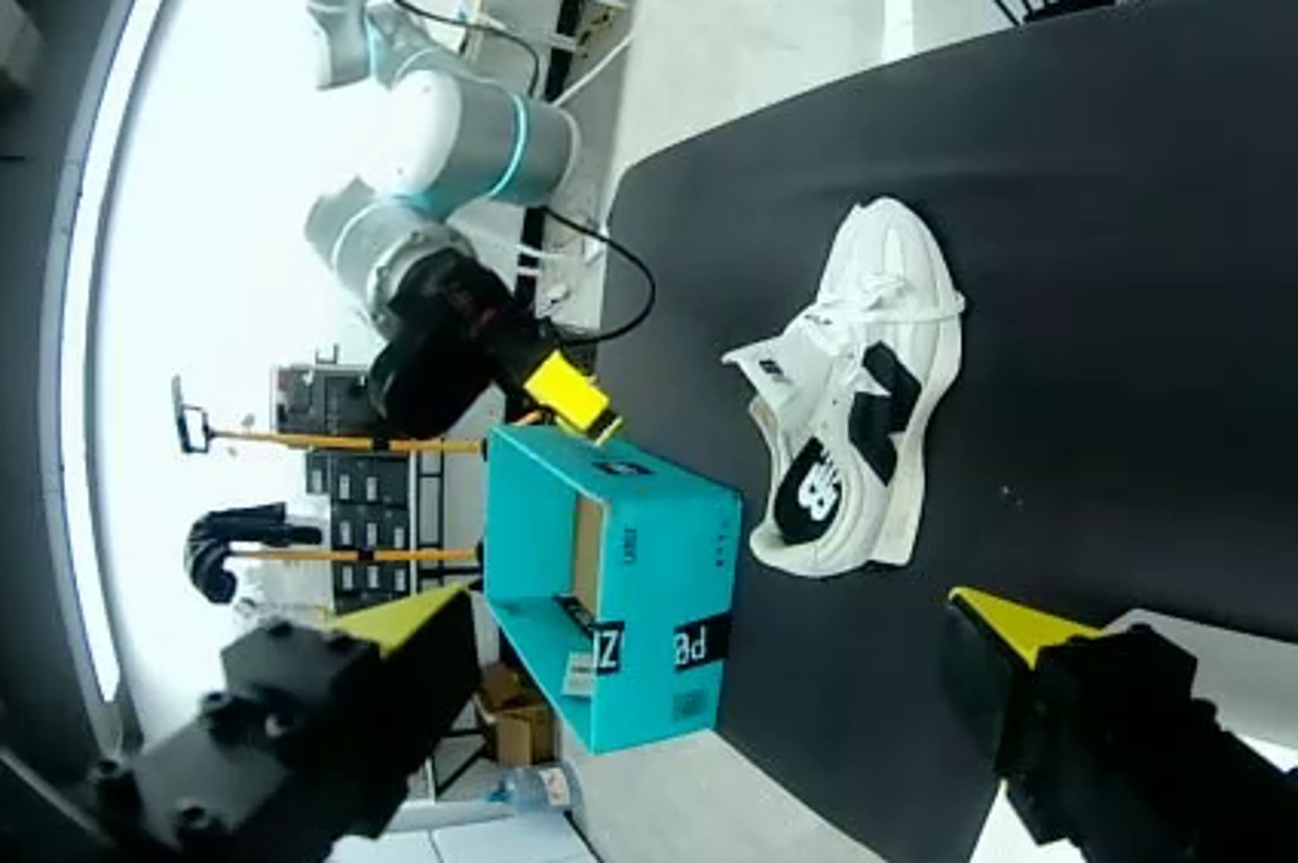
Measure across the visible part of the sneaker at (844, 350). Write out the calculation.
Real size ≈ 27.7 cm
Edge pixels: (789, 569), (882, 201)
Size in the image = √((882 - 789)² + (569 - 201)²) = 380 px
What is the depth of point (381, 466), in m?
2.70
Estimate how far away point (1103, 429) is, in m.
0.35
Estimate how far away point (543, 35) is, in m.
3.31
